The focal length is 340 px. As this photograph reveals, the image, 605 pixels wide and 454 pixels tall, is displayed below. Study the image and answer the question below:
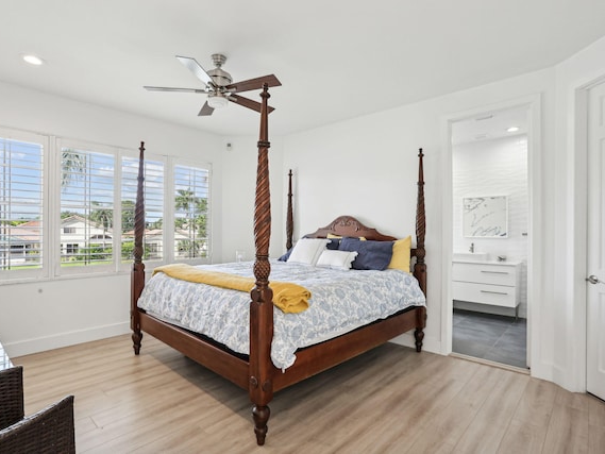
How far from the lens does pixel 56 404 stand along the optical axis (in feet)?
3.24

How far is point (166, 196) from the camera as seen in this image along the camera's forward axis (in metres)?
4.68

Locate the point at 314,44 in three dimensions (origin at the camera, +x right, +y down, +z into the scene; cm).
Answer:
(9, -143, 269)

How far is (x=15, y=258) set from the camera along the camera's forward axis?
3.44 meters

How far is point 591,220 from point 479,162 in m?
3.03

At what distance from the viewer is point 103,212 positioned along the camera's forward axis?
4101 millimetres

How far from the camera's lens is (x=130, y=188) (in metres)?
4.34

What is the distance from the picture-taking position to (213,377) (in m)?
3.04

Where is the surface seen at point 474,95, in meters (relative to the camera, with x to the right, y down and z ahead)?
(1.78, -1.37, 3.63)

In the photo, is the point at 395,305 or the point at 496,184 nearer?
the point at 395,305

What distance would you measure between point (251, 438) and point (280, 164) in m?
4.05

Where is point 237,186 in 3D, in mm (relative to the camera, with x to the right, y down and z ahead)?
(-1032, -638, 5388)

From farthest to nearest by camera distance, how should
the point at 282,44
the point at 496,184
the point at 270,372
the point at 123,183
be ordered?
the point at 496,184, the point at 123,183, the point at 282,44, the point at 270,372

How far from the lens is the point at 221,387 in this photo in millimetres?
2863

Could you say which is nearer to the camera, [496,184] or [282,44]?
[282,44]

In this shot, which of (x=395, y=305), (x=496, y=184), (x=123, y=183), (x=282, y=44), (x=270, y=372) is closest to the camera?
(x=270, y=372)

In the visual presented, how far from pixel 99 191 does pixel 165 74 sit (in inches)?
70.2

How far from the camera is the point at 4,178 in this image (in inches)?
133

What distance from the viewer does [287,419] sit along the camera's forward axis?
2431 mm

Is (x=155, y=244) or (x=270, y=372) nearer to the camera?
(x=270, y=372)

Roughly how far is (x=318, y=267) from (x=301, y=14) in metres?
2.54

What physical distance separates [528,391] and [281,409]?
6.75 ft

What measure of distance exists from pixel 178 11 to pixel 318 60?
119cm
